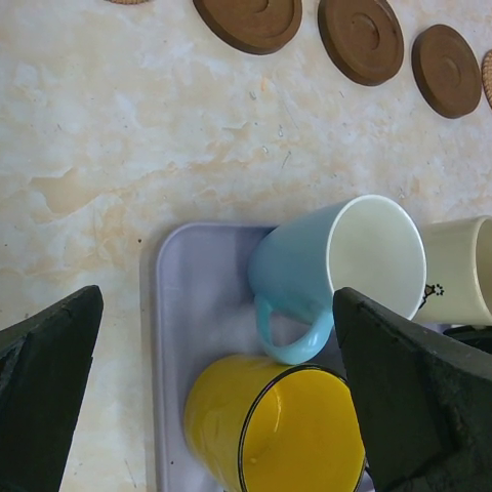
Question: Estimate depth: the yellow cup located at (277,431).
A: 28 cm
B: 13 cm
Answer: A: 28 cm

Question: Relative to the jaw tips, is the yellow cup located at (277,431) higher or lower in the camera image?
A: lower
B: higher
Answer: A: lower

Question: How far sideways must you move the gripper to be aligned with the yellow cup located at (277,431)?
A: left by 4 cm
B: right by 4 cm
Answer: B: right by 4 cm

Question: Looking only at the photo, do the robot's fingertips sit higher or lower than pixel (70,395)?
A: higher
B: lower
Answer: A: higher

